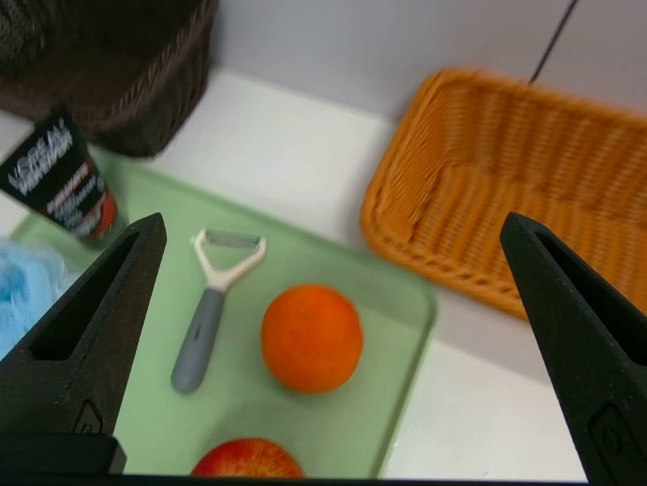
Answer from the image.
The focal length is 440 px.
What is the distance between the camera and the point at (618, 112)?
357 millimeters

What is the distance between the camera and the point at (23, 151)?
289 millimeters

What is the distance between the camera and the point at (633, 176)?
377 millimeters

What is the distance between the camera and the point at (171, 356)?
344 millimeters

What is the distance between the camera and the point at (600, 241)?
390 millimeters

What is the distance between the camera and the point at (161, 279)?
377 millimeters

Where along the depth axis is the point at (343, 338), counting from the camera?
285 millimeters

